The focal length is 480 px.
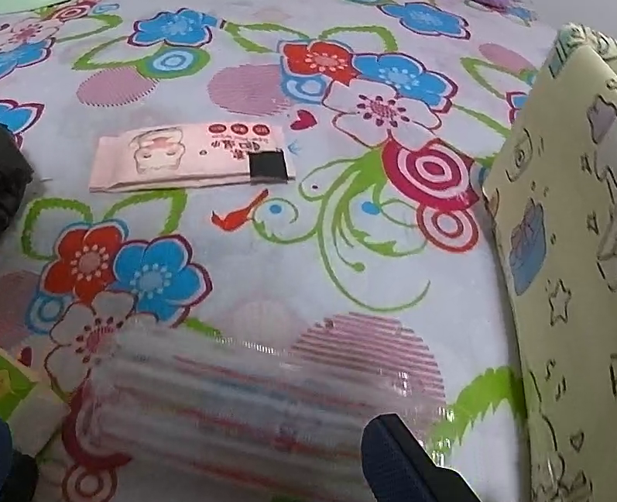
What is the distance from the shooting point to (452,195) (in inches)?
8.70

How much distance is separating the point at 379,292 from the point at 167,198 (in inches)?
3.88

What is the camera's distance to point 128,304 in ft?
0.536

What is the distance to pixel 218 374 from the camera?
0.446 ft

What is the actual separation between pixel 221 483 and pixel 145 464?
24 millimetres

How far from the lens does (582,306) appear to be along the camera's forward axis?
4.73 inches

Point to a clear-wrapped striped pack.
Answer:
(258, 409)

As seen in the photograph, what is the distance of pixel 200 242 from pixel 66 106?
145mm

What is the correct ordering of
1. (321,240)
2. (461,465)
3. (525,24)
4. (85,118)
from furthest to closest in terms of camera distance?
(525,24) > (85,118) > (321,240) > (461,465)

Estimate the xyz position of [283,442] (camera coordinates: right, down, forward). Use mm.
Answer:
(-5, 54, 128)

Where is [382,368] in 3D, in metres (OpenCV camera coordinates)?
(0.026, 0.039, 0.158)

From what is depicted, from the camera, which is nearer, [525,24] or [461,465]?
[461,465]

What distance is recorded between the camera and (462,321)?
17.4 cm

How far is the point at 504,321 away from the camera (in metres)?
0.177

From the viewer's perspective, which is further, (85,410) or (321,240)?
(321,240)

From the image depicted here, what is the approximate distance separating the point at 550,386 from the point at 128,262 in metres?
0.158

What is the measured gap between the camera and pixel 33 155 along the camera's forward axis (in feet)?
0.716

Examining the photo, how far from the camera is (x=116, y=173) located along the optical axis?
0.663 ft
